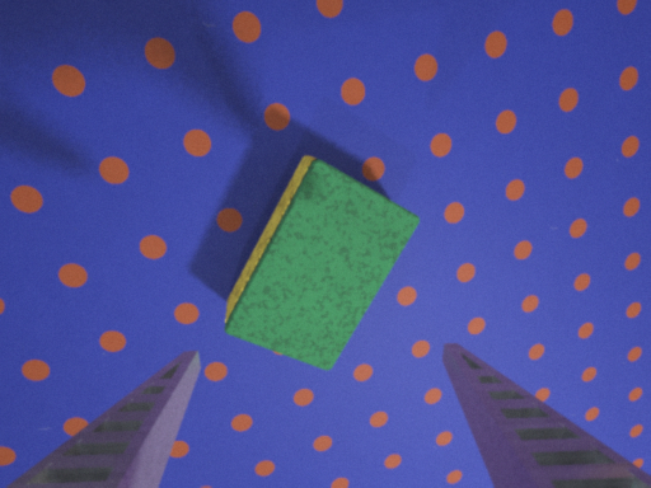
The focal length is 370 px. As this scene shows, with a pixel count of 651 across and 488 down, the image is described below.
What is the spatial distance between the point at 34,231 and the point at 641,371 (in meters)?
0.402

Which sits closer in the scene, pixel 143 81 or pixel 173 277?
pixel 143 81

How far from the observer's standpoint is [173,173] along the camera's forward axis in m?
0.175

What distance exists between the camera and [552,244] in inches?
9.15

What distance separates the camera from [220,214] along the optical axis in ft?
0.607

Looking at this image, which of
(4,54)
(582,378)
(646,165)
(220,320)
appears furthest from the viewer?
(582,378)

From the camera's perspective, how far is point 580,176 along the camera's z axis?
0.222 m

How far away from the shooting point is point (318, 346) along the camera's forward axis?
0.181 m

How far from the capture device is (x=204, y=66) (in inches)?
6.51

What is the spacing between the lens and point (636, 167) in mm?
229

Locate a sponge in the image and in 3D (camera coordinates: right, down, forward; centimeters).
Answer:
(317, 264), at (-0.4, 0.9, 16.9)

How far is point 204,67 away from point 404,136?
0.333 ft

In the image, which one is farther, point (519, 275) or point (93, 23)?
point (519, 275)

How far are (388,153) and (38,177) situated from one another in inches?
6.40

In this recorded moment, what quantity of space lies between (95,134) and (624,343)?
35.7 centimetres

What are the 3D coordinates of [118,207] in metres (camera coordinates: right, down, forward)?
(-0.097, -0.017, 0.175)

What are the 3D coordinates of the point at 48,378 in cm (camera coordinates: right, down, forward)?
(-14.1, 6.8, 19.1)

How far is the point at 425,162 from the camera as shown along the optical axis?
0.200 m
